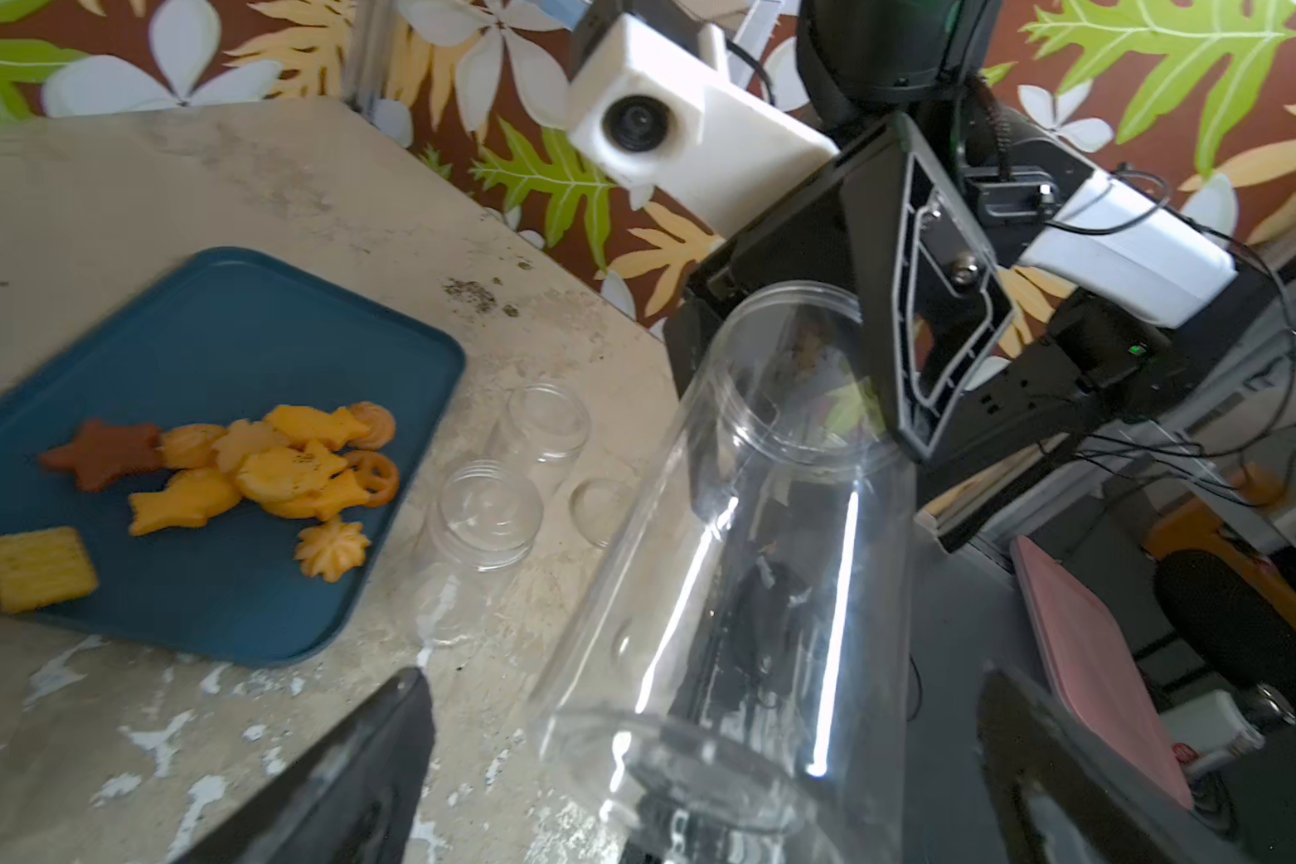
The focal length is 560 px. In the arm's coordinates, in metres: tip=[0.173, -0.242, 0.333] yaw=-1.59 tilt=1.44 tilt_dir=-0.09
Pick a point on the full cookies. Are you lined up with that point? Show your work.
Full cookies: pixel (285, 464)
Spot straight below the gripper: below the picture
Gap right in the picture ≈ -0.161 m
Gap up in the picture ≈ 0.219 m
Picture right, in the arm's axes = (cos(yaw), sin(yaw)) = (cos(-1.59), sin(-1.59)) = (-0.019, -1.000)
Picture up, in the arm's axes = (-sin(yaw), cos(yaw)) = (1.000, -0.019)
Move = gap right · picture right + gap up · picture up = -0.161 · (-0.019, -1.000) + 0.219 · (1.000, -0.019) = (0.222, 0.157) m
New position = tip + move = (0.173, -0.242) + (0.222, 0.157) = (0.395, -0.085) m
Length of the move = √(0.222² + 0.157²) = 0.272 m
Lined up (within 0.02 m)? 0.272 ≥ 0.02, so no
